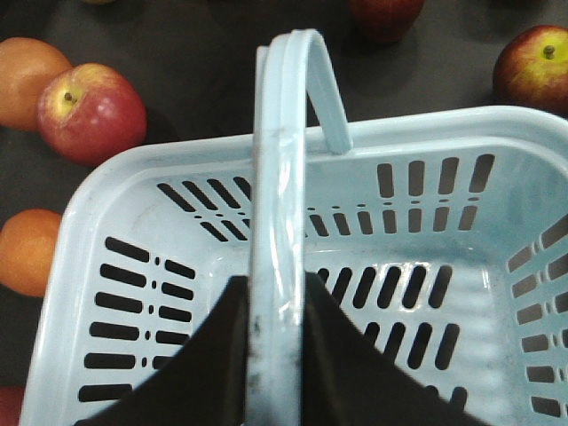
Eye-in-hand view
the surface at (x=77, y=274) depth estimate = 9.6 in
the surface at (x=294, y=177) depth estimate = 4.4 in
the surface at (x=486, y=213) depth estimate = 10.6 in
